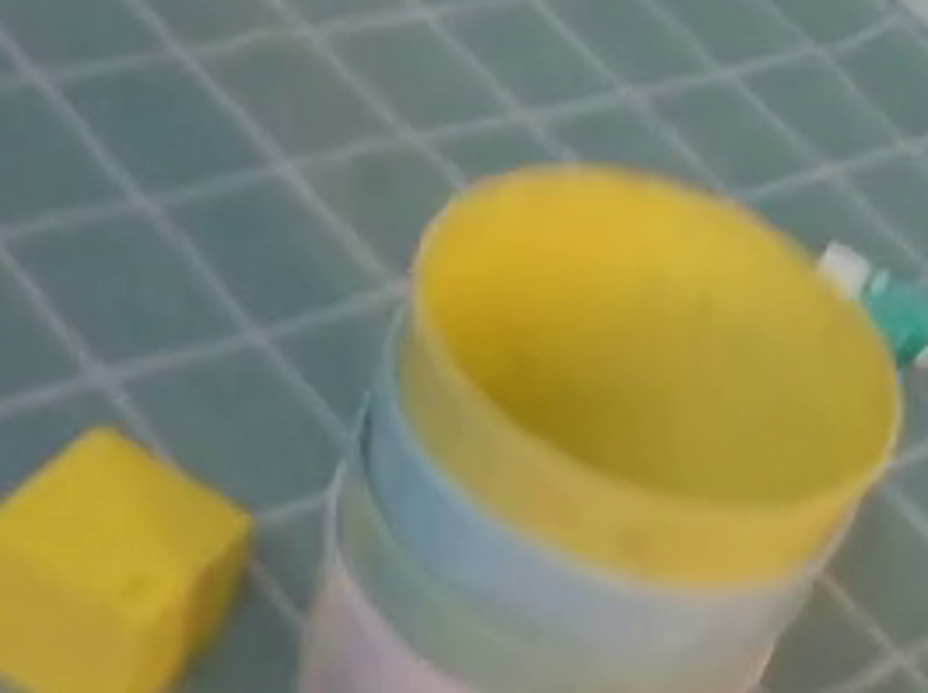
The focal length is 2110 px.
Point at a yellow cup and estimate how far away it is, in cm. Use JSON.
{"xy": [632, 365], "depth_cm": 35.0}
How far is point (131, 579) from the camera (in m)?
0.38
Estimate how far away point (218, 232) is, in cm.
49.8
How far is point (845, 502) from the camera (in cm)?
30.4
